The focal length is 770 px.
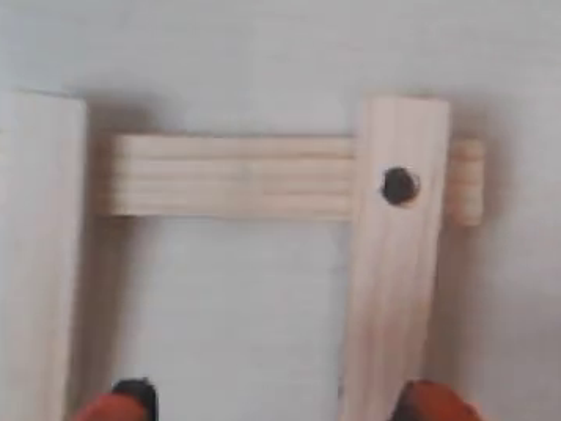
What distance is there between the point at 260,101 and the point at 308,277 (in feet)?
0.13

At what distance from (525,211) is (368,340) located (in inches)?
1.69

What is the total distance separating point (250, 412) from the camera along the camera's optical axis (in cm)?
17.4

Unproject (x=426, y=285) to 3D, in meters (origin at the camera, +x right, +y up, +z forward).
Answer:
(0.029, -0.015, 0.154)

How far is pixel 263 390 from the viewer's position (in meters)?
0.17

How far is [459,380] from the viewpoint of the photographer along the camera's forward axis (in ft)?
0.55

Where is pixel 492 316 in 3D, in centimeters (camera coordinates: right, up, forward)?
(4.5, -2.3, 16.5)

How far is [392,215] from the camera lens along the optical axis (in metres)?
0.15

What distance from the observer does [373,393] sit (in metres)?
0.16

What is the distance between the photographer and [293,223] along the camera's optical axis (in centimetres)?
17.0

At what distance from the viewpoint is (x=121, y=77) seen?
0.17 m

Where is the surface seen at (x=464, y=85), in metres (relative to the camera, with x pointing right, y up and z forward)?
(0.038, 0.026, 0.160)

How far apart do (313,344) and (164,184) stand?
0.158 feet

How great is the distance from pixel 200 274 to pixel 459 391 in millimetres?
63

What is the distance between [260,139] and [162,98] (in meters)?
0.02

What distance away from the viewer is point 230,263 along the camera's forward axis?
0.17m

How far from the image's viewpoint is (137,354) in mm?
176

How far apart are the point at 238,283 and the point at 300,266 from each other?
15 millimetres
